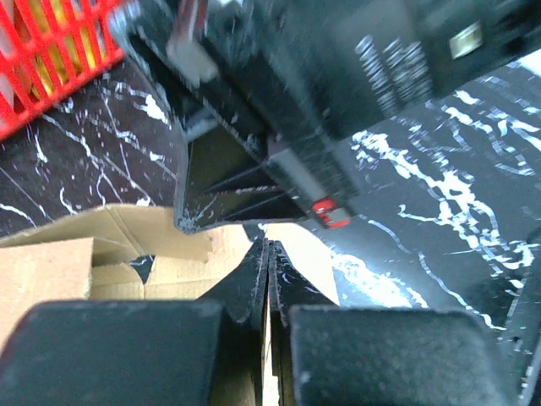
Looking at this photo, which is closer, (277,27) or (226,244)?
(277,27)

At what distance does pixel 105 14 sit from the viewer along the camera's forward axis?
0.871ft

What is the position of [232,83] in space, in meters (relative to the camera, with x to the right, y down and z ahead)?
(-0.011, -0.033, 0.089)

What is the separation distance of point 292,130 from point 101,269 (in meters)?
0.199

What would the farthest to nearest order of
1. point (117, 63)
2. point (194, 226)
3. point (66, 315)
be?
point (117, 63) → point (194, 226) → point (66, 315)

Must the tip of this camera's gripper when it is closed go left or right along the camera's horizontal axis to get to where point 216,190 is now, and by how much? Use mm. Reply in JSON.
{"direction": "left", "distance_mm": 23}

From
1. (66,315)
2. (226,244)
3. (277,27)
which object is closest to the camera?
(66,315)

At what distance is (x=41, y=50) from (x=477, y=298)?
39.3cm

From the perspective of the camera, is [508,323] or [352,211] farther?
[508,323]

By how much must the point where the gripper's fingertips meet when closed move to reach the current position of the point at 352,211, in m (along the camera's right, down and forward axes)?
(0.032, -0.017, -0.026)

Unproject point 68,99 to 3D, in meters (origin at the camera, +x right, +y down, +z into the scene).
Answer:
(-0.185, -0.097, 0.297)

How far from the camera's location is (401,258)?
280 millimetres

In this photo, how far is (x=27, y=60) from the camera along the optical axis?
9.24 inches

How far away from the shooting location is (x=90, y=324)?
32 mm

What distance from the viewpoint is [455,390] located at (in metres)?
0.029

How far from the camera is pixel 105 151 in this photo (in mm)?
280

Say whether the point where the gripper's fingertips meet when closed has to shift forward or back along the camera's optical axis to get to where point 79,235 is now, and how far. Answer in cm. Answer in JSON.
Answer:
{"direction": "forward", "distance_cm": 2.0}

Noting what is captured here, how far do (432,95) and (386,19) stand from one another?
27 millimetres

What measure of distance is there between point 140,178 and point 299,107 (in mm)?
224

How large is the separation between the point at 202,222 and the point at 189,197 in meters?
0.020

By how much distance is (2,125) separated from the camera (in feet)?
0.825

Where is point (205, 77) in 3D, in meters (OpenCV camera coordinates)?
(-0.014, -0.028, 0.071)

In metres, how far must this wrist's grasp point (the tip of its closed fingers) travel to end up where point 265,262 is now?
0.038

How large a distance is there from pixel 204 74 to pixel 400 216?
0.867 ft

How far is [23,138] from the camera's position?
27.4 centimetres

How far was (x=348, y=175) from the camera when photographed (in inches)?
4.21

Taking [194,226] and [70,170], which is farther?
[70,170]
